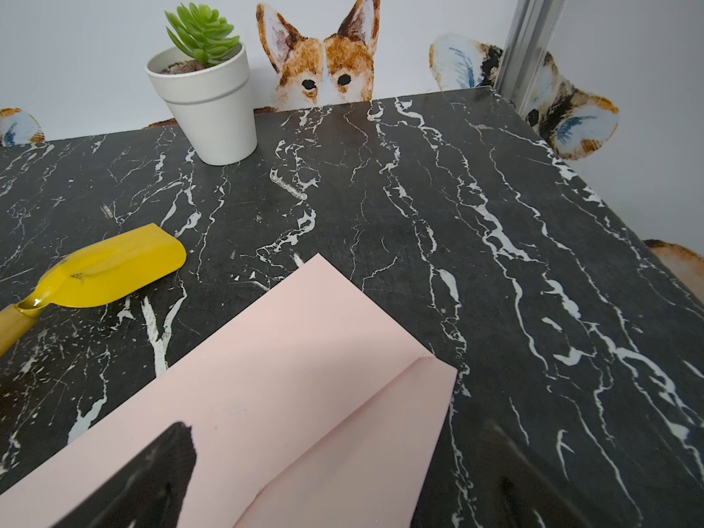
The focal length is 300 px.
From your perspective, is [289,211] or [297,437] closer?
[297,437]

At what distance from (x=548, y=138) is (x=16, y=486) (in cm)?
54.6

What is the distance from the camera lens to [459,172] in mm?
292

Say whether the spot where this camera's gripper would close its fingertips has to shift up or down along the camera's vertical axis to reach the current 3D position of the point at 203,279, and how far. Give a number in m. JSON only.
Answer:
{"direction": "up", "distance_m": 0.040}

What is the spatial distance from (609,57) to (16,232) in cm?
58.6

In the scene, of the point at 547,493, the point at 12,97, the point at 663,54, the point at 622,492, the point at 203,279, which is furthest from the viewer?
the point at 12,97

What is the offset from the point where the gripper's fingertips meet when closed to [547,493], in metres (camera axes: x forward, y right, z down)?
(-0.028, 0.047, -0.005)

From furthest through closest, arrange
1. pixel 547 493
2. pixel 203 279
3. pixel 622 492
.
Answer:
pixel 203 279
pixel 622 492
pixel 547 493

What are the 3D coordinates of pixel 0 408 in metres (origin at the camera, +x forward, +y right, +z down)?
(0.165, -0.212, 0.081)

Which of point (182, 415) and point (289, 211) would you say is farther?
point (289, 211)

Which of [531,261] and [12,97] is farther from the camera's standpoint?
[12,97]

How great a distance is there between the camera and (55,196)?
0.949 feet

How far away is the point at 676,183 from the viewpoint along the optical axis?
25.7 cm

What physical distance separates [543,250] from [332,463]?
20.3 cm

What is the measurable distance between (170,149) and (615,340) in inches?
17.09

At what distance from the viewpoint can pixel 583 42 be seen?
1.075 ft

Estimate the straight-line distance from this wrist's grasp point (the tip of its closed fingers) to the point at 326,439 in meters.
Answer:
0.070

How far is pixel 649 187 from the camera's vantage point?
0.917 ft

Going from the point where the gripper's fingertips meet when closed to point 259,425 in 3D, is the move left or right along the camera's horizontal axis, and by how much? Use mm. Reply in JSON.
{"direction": "left", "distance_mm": 47}

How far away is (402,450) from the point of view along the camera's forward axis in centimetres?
15.0

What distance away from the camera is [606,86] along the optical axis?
1.017ft

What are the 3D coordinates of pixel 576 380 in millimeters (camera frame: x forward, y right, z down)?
(173, 126, 62)

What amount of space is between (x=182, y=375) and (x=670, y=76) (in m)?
0.423

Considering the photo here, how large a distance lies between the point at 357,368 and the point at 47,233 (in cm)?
30.7

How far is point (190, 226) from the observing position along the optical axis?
0.256m

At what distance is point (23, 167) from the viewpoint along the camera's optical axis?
32.5cm

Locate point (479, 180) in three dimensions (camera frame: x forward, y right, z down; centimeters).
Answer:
(28.4, 11.8, -7.3)
